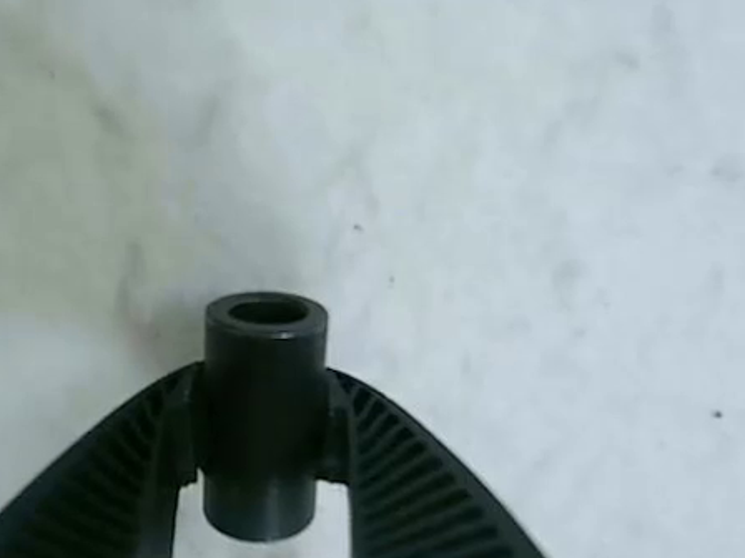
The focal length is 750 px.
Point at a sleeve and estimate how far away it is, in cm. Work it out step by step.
Position in the image: (265, 409)
Opposite edges: (262, 291), (262, 542)
Size in pixels = 542 - 291 = 251 px
True size ≈ 4.1 cm
Distance from the camera = focal length * true size / size in pixels = 750 * 4.1 / 251 = 12.3 cm
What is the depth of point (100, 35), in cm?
12.3
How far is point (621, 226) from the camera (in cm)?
13.3
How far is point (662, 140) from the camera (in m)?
0.13
